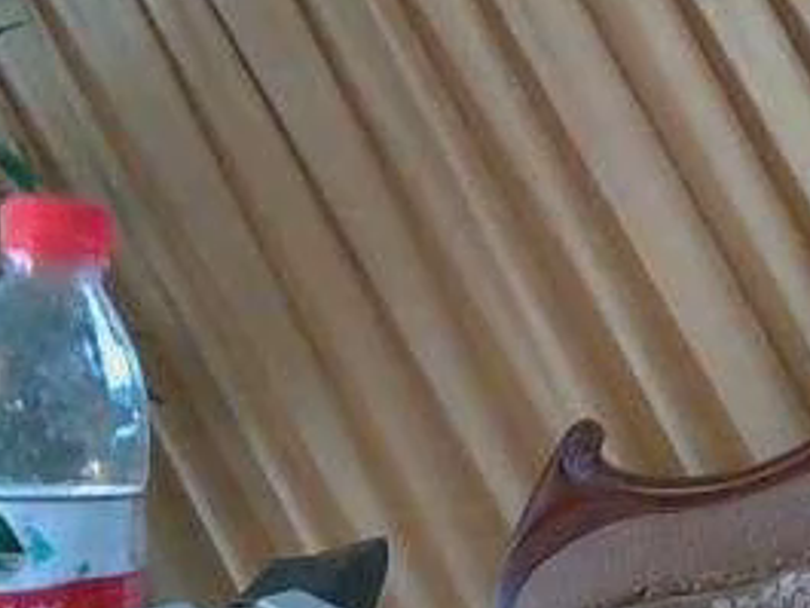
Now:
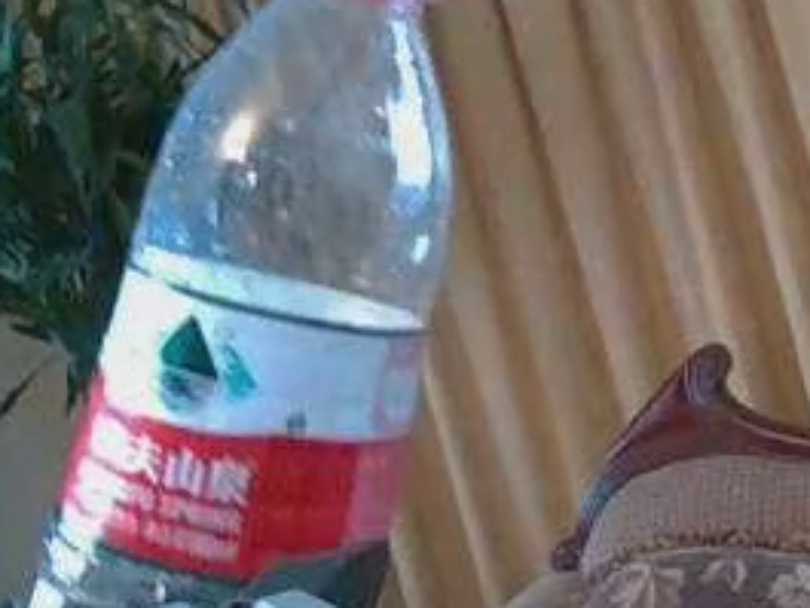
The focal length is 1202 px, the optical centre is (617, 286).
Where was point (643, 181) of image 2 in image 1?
[474, 289]
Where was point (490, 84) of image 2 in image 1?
[304, 229]
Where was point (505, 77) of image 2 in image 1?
[318, 220]
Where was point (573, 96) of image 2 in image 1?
[388, 223]
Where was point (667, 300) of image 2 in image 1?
[522, 397]
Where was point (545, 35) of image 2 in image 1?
[348, 171]
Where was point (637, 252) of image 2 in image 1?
[483, 357]
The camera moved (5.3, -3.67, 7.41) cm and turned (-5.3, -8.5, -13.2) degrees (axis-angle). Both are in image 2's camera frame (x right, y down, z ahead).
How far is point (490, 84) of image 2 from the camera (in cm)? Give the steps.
Same point in image 1: (304, 229)
Lens distortion: small
Corrected for the turn = (304, 229) rotated by (5.3, 8.5, 13.2) degrees = (518, 71)
Shift in x = 518 − 490 = 28 px
Pixels from centre = 518 − 617 = -99 px
Depth = (focal length × move right − pixels from centre × move ahead) ÷ shift = (1202 × 5.3 − (-99) × 7.41) ÷ 28 = (6370.6 − (-733.59)) ÷ 28 = 7104.19 ÷ 28 = 253.7 cm
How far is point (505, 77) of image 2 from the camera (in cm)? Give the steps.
Same point in image 1: (318, 220)
Lens distortion: small
Corrected for the turn = (318, 220) rotated by (5.3, 8.5, 13.2) degrees = (533, 66)
Shift in x = 533 − 505 = 28 px
Pixels from centre = 533 − 617 = -84 px
Depth = (focal length × move right − pixels from centre × move ahead) ÷ shift = (1202 × 5.3 − (-84) × 7.41) ÷ 28 = (6370.6 − (-622.44)) ÷ 28 = 6993.04 ÷ 28 = 249.8 cm
